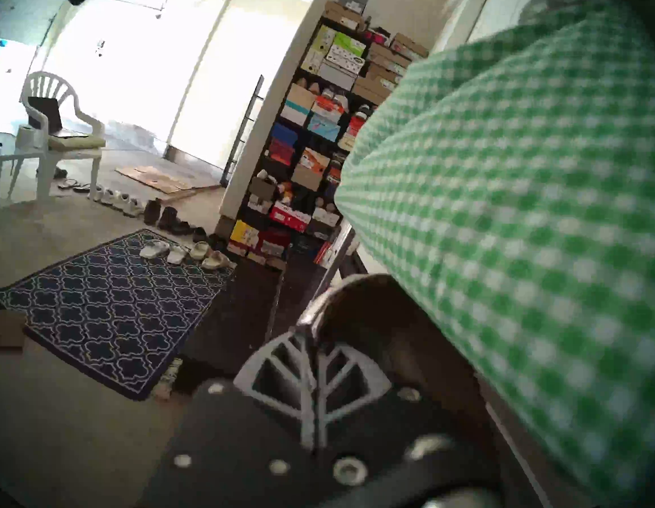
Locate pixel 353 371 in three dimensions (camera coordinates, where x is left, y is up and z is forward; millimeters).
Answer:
(-9, -39, 90)

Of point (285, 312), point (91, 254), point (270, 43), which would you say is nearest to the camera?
point (285, 312)

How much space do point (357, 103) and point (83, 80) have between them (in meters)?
5.09

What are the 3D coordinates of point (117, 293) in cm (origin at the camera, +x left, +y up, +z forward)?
(97.8, -18.4, 115.4)

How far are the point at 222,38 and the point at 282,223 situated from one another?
3833 mm

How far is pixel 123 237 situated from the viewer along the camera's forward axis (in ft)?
5.25

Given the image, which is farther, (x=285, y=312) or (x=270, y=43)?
(x=270, y=43)

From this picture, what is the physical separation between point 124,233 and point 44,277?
0.74m

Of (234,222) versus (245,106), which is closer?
(234,222)

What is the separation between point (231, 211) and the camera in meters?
2.11

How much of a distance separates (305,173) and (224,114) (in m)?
3.16

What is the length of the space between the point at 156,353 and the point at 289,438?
1198 mm

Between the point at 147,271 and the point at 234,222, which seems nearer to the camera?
the point at 147,271

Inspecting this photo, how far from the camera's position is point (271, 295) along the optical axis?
153.5cm

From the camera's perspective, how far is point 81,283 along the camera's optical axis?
3.537ft

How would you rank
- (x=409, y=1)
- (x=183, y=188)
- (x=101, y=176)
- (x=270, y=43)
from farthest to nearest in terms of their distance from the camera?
(x=270, y=43), (x=183, y=188), (x=101, y=176), (x=409, y=1)

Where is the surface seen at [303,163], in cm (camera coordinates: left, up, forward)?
(16.1, 63.3, 189.6)

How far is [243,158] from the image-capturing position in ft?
6.57

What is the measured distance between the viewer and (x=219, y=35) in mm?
3774

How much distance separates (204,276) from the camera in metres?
1.68

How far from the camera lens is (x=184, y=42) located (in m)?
3.72

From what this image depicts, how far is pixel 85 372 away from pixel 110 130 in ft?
16.22

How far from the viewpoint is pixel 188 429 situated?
0.06 m
